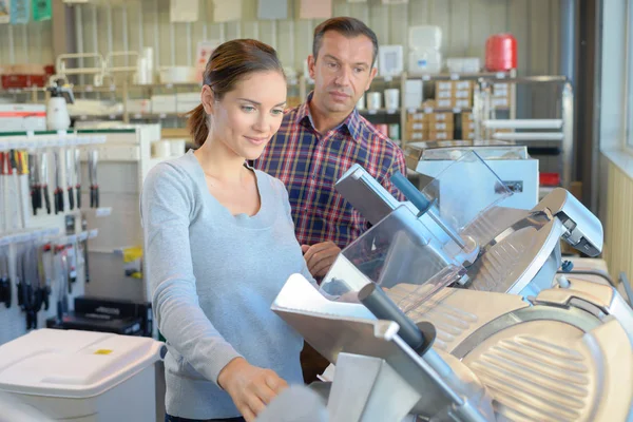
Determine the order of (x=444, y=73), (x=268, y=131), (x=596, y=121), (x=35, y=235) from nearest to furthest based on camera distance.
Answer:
(x=268, y=131)
(x=35, y=235)
(x=596, y=121)
(x=444, y=73)

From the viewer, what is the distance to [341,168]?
2.26 m

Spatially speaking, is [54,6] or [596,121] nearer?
[596,121]

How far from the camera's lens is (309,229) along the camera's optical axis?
2.24 metres

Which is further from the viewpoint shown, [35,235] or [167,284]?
[35,235]

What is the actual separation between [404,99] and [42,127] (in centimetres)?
411

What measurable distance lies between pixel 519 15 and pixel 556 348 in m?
7.66

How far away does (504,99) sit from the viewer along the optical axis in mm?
7094

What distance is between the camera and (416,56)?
7586 millimetres

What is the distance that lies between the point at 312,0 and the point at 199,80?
1.58m

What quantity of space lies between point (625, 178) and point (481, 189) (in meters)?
2.59

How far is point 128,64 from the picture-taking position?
30.1 feet

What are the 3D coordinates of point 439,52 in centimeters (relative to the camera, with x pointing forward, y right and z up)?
(799, 137, 177)

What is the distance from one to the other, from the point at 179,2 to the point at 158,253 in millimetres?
7955

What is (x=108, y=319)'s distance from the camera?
4.22 metres

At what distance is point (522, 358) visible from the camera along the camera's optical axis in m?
0.87

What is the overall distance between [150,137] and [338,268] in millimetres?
4022

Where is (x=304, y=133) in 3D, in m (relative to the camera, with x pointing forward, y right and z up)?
(2.30, -0.04, 0.25)

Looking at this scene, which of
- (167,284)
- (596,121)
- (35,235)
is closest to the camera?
(167,284)

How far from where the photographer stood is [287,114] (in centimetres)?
236

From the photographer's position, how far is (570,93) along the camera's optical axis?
5.60 metres

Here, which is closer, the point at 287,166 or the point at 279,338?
the point at 279,338

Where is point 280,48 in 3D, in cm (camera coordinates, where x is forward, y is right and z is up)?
(866, -44, 197)
